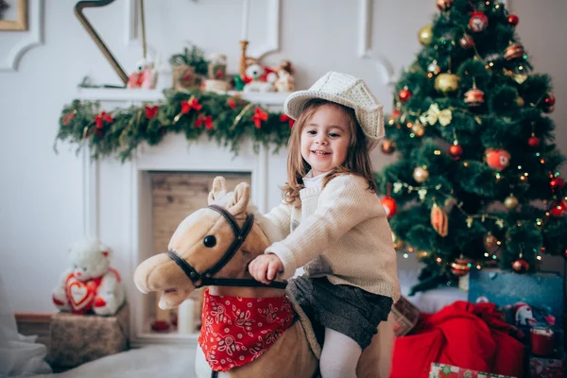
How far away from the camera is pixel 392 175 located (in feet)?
7.93

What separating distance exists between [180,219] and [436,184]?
5.22ft

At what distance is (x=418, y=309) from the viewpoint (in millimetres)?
2424

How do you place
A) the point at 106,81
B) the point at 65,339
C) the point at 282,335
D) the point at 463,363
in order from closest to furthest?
the point at 282,335 → the point at 463,363 → the point at 65,339 → the point at 106,81

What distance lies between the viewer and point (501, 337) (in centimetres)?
217

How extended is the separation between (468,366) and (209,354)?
1.45 metres

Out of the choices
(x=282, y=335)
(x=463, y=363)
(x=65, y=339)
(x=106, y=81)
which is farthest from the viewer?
(x=106, y=81)

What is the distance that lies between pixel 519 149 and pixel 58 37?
108 inches

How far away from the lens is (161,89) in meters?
2.65

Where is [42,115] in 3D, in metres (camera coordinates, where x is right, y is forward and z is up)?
(-1.52, 2.95, 0.46)

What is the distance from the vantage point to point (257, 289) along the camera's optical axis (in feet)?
3.35

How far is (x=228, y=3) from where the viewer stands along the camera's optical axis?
289 centimetres

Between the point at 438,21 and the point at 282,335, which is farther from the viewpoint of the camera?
the point at 438,21

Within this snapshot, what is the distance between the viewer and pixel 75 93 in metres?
2.93

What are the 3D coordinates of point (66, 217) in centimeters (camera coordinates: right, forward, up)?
(-137, 296, -18)

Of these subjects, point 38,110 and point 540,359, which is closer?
point 540,359

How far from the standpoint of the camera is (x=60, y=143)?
2928mm

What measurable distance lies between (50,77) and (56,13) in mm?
389

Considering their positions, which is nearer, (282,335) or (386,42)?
(282,335)

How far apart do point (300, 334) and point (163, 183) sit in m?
2.08

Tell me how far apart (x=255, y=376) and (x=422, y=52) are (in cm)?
204

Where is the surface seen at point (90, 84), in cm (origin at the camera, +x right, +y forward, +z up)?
(-119, 288, 64)

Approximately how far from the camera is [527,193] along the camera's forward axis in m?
2.38
